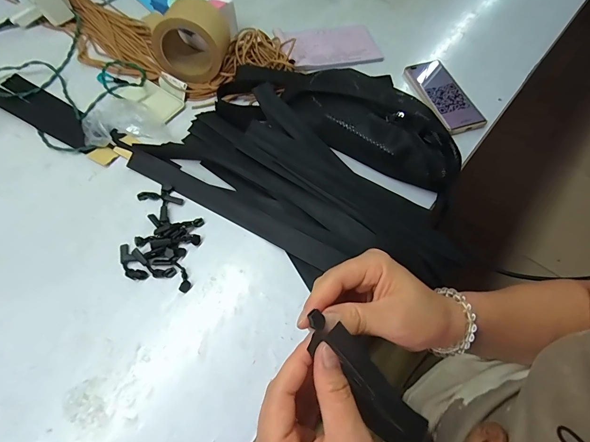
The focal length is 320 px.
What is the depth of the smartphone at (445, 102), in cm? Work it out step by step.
Opposite edges: (417, 64), (469, 130)
True size across the view ≈ 15.1 cm
Apparent size = √((469 - 417)² + (130 - 64)²) = 84 px
Distance = focal length × true size / apparent size = 320 × 15.1 / 84 = 57.5 cm
